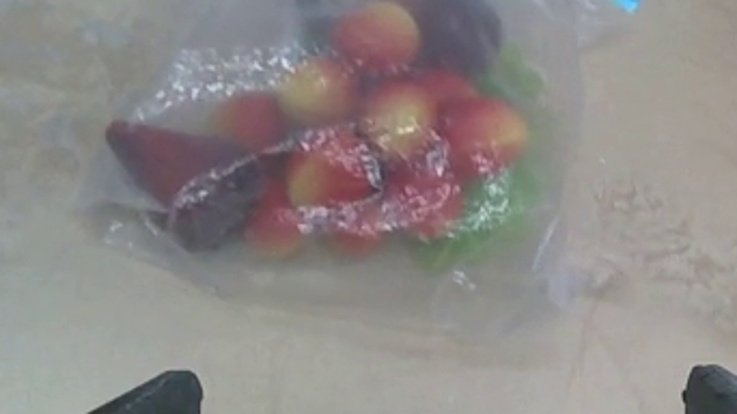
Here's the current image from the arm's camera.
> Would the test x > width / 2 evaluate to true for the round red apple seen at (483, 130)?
yes
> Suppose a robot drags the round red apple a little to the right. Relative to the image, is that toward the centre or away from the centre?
away from the centre
